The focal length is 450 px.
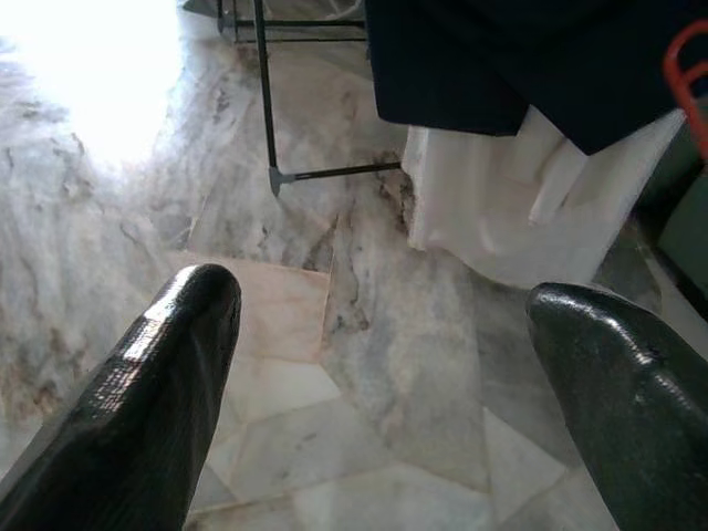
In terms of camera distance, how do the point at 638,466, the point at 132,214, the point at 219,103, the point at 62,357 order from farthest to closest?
the point at 219,103, the point at 132,214, the point at 62,357, the point at 638,466

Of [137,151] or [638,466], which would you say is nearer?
[638,466]

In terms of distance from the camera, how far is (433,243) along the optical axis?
94.3 cm

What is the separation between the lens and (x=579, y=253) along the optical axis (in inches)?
27.19

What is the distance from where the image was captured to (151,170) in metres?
1.059

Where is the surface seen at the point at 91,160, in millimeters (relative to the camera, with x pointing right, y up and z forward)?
(-629, 250, 1049)

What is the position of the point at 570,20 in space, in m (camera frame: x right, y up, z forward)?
(0.216, 0.253, 0.457)

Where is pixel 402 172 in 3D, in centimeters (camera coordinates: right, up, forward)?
(11.5, 25.4, 120.0)

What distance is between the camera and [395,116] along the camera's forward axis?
661 millimetres

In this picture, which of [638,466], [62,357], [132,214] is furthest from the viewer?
[132,214]

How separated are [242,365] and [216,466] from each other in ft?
0.566

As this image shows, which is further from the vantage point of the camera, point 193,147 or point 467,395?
point 193,147

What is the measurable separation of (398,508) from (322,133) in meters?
0.939

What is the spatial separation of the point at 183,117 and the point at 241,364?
0.737 meters

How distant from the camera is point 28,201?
3.117ft

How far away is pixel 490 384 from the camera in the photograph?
34.14 inches

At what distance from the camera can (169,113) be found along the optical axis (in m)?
1.199

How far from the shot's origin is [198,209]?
101.2cm

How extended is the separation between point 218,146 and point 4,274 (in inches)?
21.26

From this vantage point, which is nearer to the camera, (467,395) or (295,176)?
(467,395)

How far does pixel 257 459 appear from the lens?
0.726 meters

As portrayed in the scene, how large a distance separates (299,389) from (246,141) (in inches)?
27.21

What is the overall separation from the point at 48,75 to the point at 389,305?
1.131 metres
